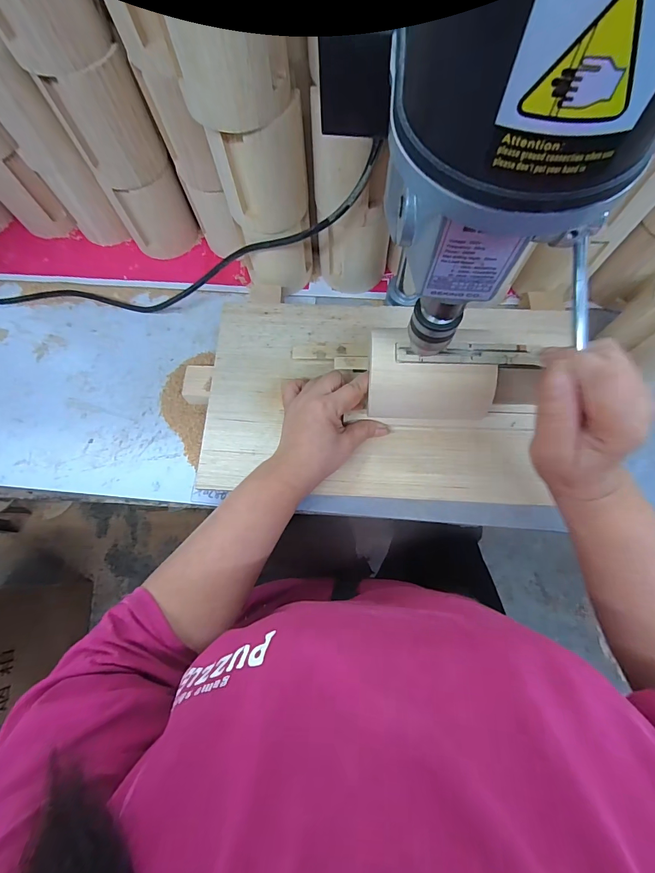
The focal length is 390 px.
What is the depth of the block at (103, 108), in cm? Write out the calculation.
Edge pixels: (82, 69), (135, 189)
Actual size: about 12.2 cm
Size in the image = sqrt((135 - 82)^2 + (189 - 69)^2) = 131 px
Distance from the camera = focal length * actual size / size in the image = 390 * 12.2 / 131 = 36.3 cm
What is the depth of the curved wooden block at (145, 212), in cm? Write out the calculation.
Edge pixels: (102, 182), (198, 241)
Actual size: about 13.4 cm
Size in the image = sqrt((198 - 102)^2 + (241 - 182)^2) = 113 px
Distance from the camera = focal length * actual size / size in the image = 390 * 13.4 / 113 = 46.2 cm
